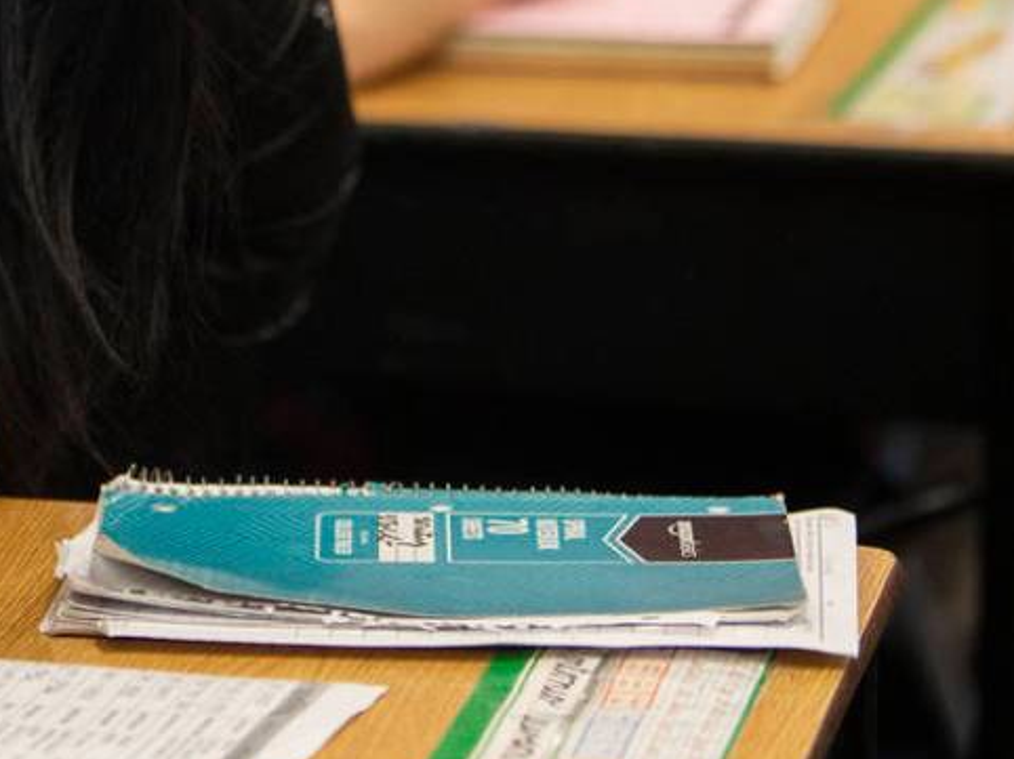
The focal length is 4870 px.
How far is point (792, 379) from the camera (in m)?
2.78
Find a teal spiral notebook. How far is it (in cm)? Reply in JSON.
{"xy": [455, 545], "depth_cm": 197.3}
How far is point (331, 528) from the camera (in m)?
1.99
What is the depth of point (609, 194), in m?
2.80
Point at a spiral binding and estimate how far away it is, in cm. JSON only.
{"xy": [333, 488], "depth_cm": 204.7}
